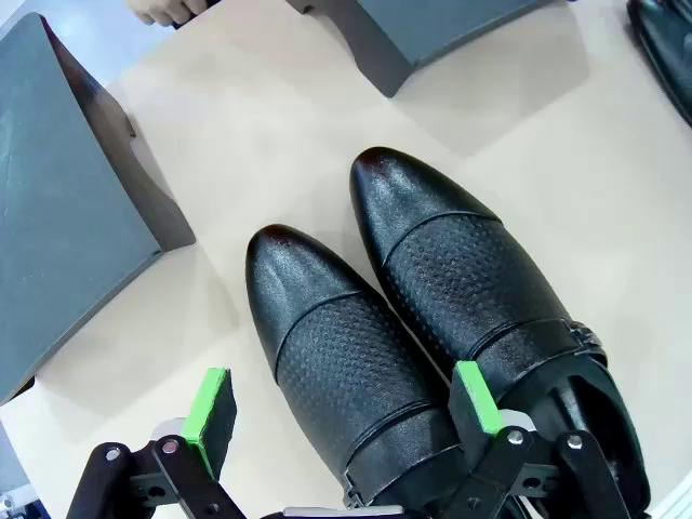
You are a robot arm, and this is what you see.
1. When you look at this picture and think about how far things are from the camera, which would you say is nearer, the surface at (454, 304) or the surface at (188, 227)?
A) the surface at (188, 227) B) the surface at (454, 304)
B
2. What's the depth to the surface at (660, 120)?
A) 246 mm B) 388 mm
A
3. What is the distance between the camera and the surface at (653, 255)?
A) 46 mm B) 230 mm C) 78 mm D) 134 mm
B
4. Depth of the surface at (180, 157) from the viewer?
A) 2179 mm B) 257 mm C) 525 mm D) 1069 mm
B
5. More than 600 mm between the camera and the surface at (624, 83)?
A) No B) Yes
A
